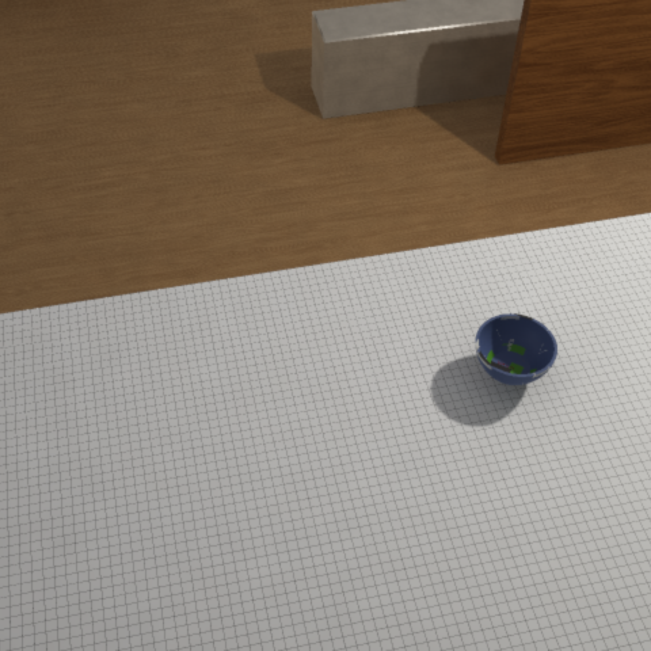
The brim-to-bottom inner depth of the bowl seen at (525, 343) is 1.4 inches.
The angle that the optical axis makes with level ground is 50 deg.
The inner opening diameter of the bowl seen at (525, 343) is 2.9 inches.
